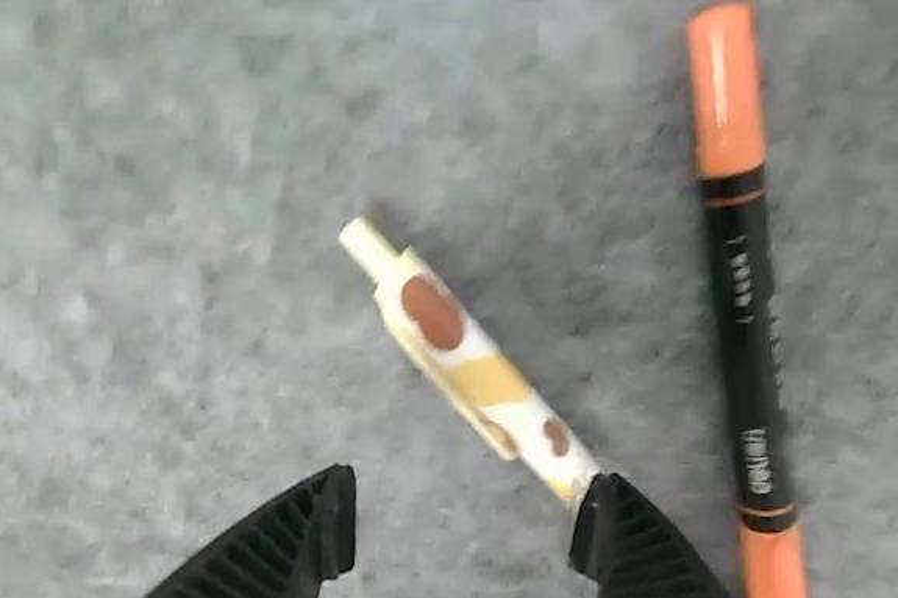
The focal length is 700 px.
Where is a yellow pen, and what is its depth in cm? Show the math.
Pixel: (427, 320)
Opposite edges: (439, 388), (493, 341)
Span in the image = √((493 − 439)² + (388 − 341)²) = 72 px
Physical span ≈ 1.4 cm
Distance = focal length × physical span / span in the image = 700 × 1.4 / 72 = 13.6 cm
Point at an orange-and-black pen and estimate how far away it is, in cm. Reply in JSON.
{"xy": [719, 32], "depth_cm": 11.4}
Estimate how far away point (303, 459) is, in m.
0.15
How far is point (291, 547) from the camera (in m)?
0.11
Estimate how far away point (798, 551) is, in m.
0.15
